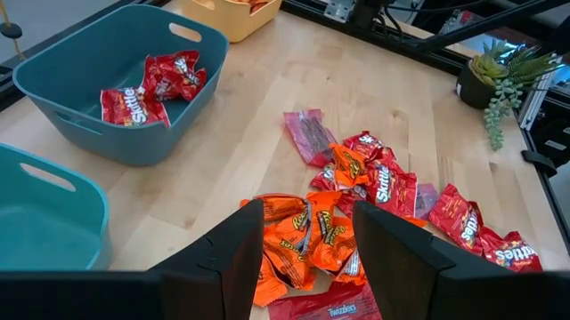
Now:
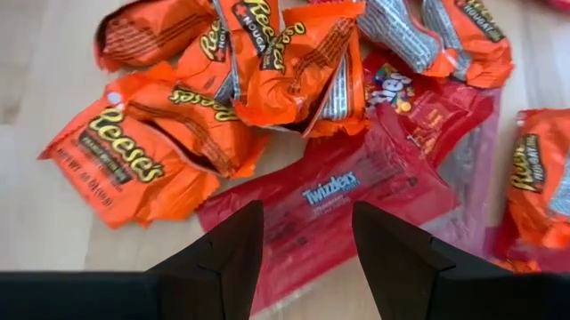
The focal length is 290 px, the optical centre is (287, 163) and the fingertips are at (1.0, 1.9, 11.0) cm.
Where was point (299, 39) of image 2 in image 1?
[341, 234]
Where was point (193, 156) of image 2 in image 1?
[279, 274]
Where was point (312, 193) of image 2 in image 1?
[332, 311]
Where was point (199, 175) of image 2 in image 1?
[278, 284]
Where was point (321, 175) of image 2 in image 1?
[338, 302]
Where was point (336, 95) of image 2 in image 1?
[352, 263]
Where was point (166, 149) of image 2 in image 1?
[267, 266]
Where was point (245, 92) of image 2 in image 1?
[311, 250]
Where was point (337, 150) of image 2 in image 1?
[347, 291]
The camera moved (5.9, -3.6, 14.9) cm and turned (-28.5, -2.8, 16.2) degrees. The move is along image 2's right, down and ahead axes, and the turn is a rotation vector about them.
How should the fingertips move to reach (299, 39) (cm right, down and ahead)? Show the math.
Match in image 1: (341, 234)
Lens distortion: small
With the camera's turn undone = (341, 234) rotated by (28.5, 2.8, -16.2) degrees = (354, 68)
Parallax in x = 354 - 299 = 55 px
Pixels from centre = 354 - 287 = 67 px
Depth = (focal length * move right - pixels from centre * move ahead) / parallax = (290 * 5.9 - 67 * 14.9) / 55 = (1711 - 998.3) / 55 = 712.7 / 55 = 13.0 cm
Right of the camera = (x - centre x) * depth / focal length = (299 - 287) * 13.0 / 290 = 0.5 cm
Down from the camera = (y - centre y) * depth / focal length = (39 - 163) * 13.0 / 290 = -5.6 cm
From the fingertips = (right, down, depth) - fingertips = (0.5, -5.6, 13.0) - (1.0, 1.9, 11.0) = (-0.5, -7.5, 2.0) cm
Between the fingers? no
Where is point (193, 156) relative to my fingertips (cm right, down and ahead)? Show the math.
Match in image 1: (279, 274)
Lens distortion: small
With the camera's turn undone = (279, 274) rotated by (28.5, 2.8, -16.2) degrees = (303, 122)
Parallax in x = 303 - 193 = 110 px
Pixels from centre = 303 - 287 = 16 px
Depth = (focal length * move right - pixels from centre * move ahead) / parallax = (290 * 5.9 - 16 * 14.9) / 110 = (1711 - 238.4) / 110 = 1472.6 / 110 = 13.4 cm
Right of the camera = (x - centre x) * depth / focal length = (193 - 287) * 13.4 / 290 = -4.3 cm
Down from the camera = (y - centre y) * depth / focal length = (156 - 163) * 13.4 / 290 = -0.3 cm
From the fingertips = (right, down, depth) - fingertips = (-4.3, -0.3, 13.4) - (1.0, 1.9, 11.0) = (-5.3, -2.2, 2.4) cm
Between the fingers? no
